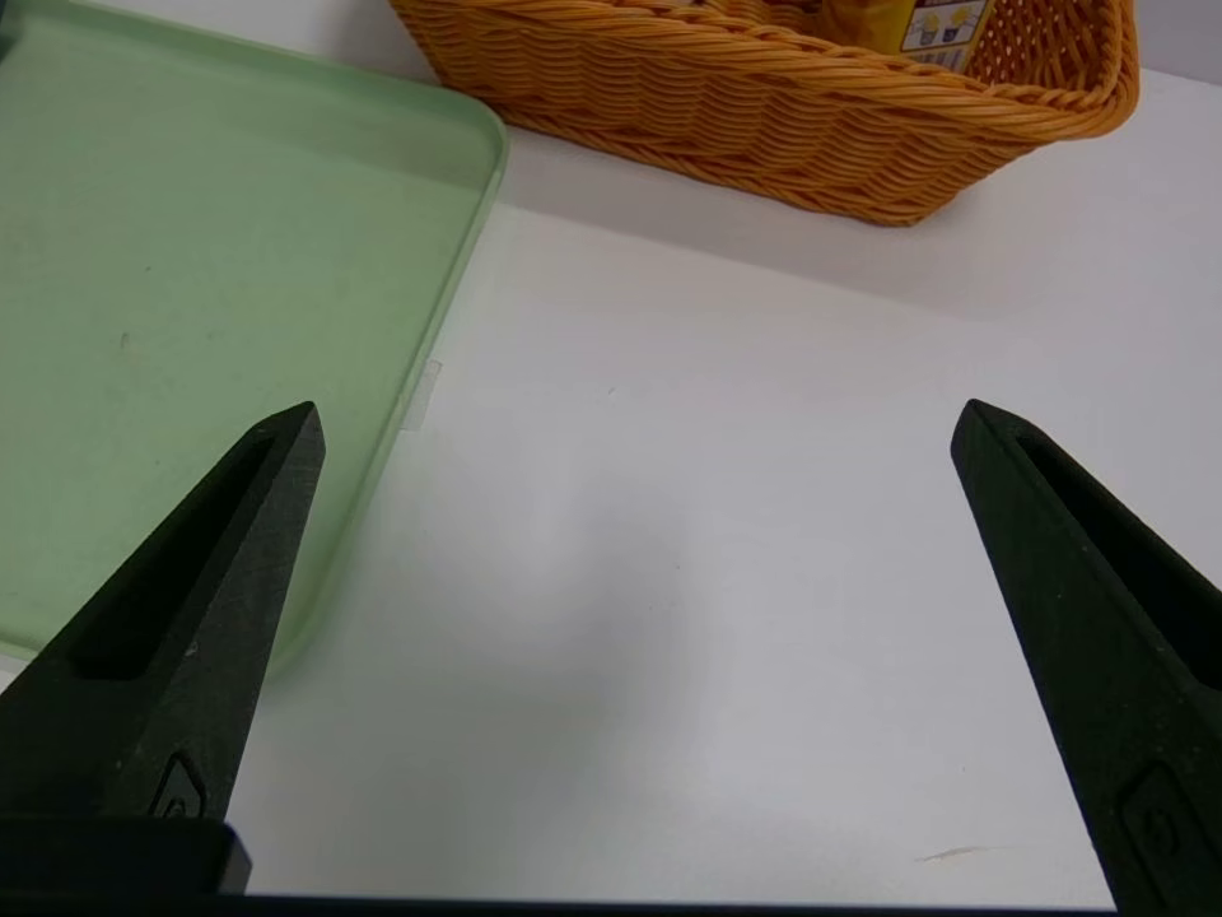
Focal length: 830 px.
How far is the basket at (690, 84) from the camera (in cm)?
31.2
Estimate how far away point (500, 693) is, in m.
0.249
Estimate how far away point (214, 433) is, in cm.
28.0
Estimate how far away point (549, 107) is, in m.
0.348
